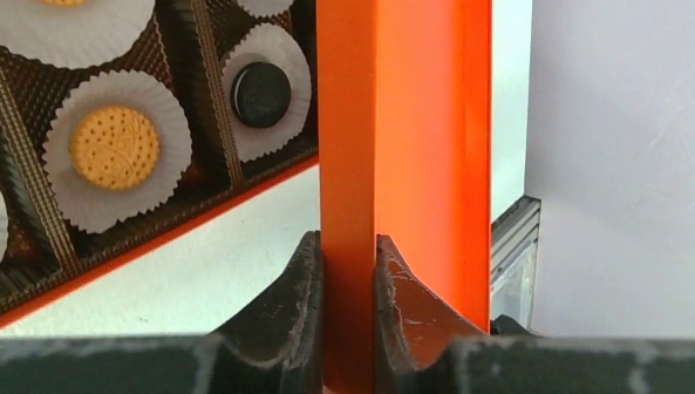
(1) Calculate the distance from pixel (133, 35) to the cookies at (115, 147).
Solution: Straight line: 2.4 inches.
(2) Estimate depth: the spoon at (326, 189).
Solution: I can't see the spoon here.
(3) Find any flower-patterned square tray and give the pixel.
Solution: I can't see the flower-patterned square tray here.
